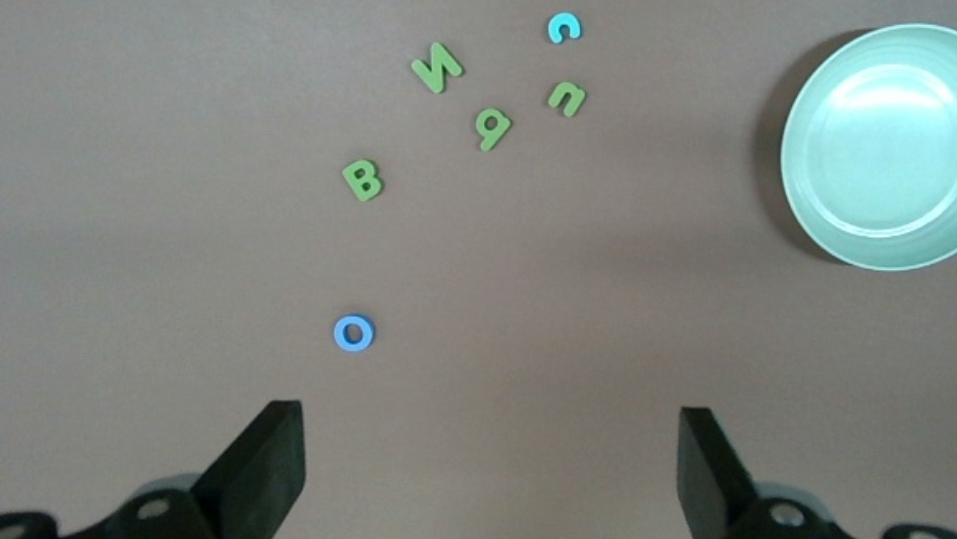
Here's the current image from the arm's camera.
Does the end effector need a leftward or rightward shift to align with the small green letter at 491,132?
left

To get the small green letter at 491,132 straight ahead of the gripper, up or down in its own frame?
up

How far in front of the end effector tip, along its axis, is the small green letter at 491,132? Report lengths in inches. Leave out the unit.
14.3

